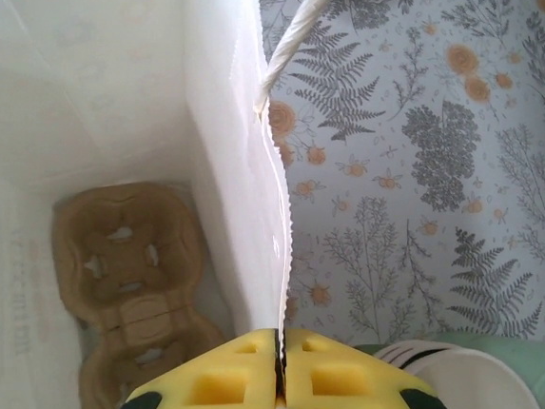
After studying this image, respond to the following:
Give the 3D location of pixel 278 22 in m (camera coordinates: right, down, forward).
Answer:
(0.006, -0.206, 0.420)

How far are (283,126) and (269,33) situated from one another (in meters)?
0.114

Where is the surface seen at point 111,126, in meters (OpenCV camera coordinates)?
(-0.095, -0.046, 0.220)

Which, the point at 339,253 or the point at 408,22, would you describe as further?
the point at 408,22

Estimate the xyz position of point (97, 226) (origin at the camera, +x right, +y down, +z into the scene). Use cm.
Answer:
(-12.3, 1.6, 25.9)

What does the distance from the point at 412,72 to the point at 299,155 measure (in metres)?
0.171

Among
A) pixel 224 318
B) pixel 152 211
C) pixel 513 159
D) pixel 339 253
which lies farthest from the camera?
pixel 513 159

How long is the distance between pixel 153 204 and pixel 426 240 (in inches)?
10.44

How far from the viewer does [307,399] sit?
0.060m

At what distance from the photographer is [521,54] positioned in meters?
0.447

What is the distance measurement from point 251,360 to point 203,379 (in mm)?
10

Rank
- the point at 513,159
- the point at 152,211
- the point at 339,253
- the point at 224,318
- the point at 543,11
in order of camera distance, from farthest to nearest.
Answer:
1. the point at 543,11
2. the point at 513,159
3. the point at 339,253
4. the point at 224,318
5. the point at 152,211

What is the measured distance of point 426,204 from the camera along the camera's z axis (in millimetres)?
381

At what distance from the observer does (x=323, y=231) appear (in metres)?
0.362

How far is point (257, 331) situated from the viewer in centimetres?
8.9

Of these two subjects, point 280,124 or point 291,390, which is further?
point 280,124

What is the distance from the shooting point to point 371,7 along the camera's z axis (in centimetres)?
44.0

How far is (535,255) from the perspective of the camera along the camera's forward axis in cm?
38.0

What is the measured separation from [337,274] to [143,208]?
18.9cm

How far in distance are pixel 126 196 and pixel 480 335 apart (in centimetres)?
31.5

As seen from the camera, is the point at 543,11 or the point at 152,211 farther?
the point at 543,11

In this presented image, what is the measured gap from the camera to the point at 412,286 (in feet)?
1.173

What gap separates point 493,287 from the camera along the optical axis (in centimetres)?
36.6
